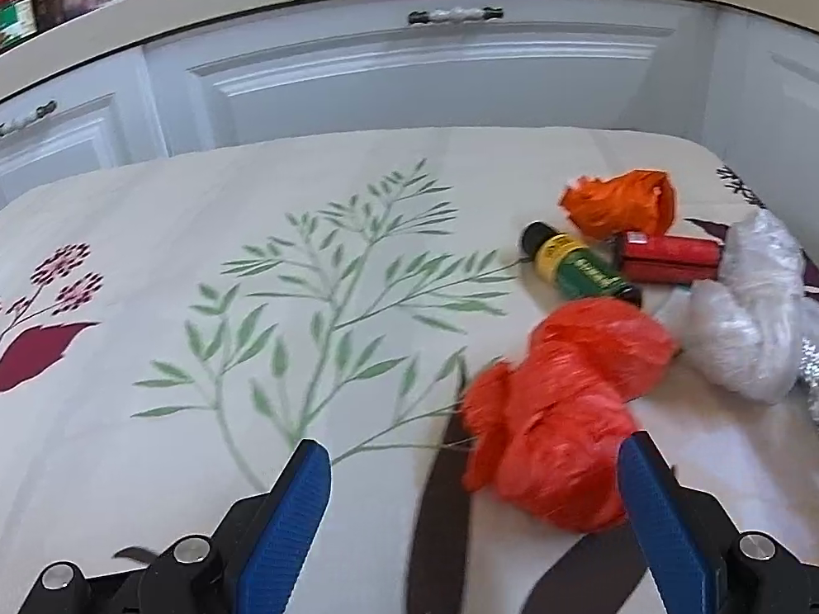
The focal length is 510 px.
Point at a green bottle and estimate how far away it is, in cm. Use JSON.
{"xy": [578, 265], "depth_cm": 21.8}
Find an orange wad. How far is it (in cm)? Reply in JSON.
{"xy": [619, 203], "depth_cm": 24.2}
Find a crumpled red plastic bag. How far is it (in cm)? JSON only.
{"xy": [561, 417], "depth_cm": 13.1}
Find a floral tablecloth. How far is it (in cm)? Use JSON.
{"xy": [136, 277], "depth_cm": 25.8}
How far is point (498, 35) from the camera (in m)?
0.583
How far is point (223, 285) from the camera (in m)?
0.248
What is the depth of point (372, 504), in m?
0.154
